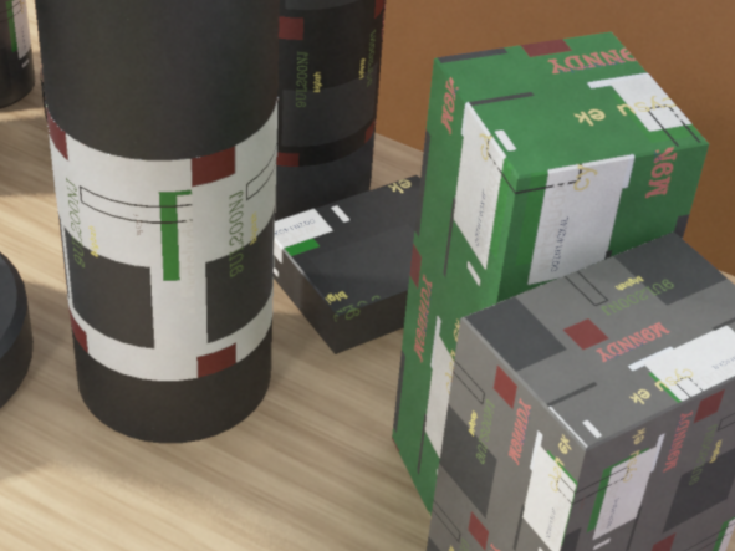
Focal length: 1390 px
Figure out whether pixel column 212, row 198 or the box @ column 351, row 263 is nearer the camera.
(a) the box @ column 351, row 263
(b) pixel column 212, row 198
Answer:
(b) pixel column 212, row 198
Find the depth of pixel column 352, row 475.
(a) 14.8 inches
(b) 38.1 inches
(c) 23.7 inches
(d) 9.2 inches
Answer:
(c) 23.7 inches
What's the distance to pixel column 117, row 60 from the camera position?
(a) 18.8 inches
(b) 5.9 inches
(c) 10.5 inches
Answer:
(a) 18.8 inches
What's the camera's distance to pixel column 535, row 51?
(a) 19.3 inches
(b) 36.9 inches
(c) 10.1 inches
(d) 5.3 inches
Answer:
(a) 19.3 inches
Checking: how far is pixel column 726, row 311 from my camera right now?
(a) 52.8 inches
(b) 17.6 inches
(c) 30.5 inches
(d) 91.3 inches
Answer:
(b) 17.6 inches
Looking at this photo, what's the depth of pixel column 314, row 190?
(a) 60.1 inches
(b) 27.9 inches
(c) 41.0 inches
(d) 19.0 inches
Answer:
(b) 27.9 inches
